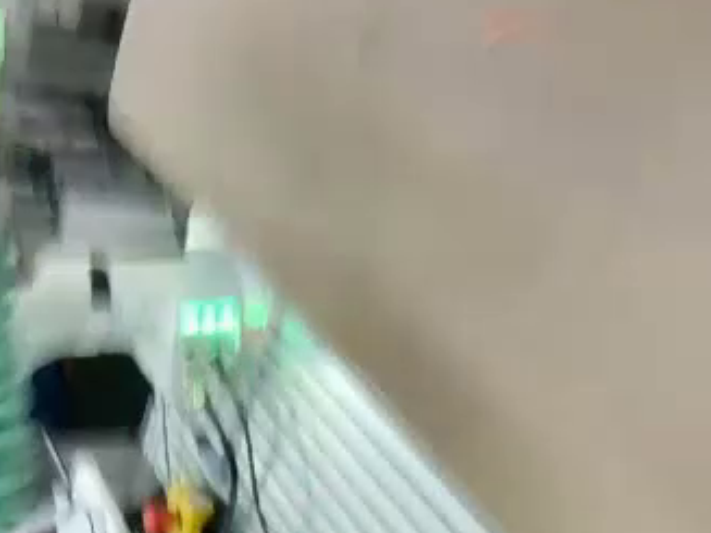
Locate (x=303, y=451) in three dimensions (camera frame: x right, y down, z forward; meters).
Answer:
(-0.053, 0.198, 0.837)

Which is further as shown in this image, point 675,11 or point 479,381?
point 479,381

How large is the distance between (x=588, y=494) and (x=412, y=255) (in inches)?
8.29

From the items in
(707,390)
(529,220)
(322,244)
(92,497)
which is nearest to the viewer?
(707,390)

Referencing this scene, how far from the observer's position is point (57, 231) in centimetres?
203.6

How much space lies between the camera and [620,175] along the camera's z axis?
443 millimetres

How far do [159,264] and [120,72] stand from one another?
27.1 centimetres

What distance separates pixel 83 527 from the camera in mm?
1120

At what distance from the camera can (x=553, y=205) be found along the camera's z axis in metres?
0.480

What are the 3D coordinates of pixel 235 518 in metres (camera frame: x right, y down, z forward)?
(-0.143, 0.312, 0.940)

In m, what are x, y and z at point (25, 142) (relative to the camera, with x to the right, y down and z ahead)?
(-0.866, -0.346, 1.971)

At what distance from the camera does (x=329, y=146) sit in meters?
0.631

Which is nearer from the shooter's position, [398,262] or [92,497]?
[398,262]

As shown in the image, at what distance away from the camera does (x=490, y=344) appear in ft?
1.686

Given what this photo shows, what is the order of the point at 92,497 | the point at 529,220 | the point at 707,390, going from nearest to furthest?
the point at 707,390
the point at 529,220
the point at 92,497

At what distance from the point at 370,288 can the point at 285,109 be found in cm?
18.4

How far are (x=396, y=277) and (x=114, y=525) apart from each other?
70.5cm

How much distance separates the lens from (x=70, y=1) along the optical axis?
2.035 meters

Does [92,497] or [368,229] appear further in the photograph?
[92,497]

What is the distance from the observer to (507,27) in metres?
0.502

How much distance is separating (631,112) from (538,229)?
0.314 ft

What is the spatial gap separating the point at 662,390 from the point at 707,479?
5.6cm

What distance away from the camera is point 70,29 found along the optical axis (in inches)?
80.19
